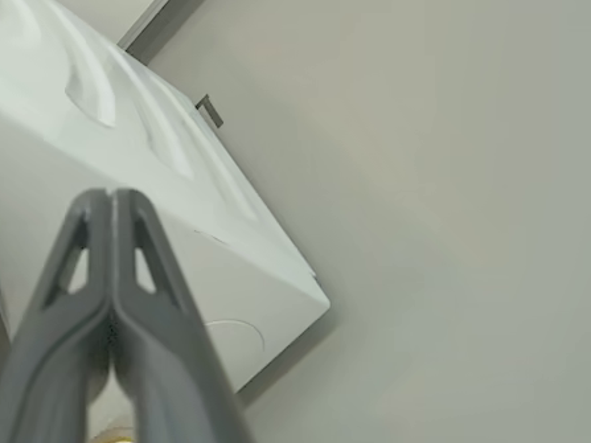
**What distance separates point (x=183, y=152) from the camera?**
approximately 22.2 in

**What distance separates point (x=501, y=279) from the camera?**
approximately 21.2 in

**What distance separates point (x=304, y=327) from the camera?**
approximately 22.9 in

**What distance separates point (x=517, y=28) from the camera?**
approximately 24.8 in

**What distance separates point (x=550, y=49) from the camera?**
approximately 23.7 in

